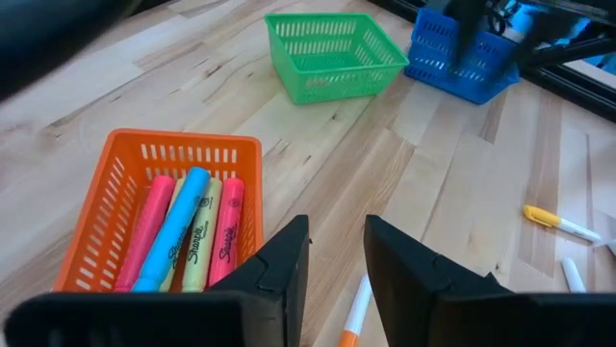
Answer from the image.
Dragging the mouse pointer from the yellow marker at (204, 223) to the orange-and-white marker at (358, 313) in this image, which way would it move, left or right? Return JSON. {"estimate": "right"}
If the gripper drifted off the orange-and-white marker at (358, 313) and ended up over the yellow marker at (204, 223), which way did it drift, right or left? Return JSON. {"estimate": "left"}
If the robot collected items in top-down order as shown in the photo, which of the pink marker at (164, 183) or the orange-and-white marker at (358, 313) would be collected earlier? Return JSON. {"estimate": "the pink marker"}
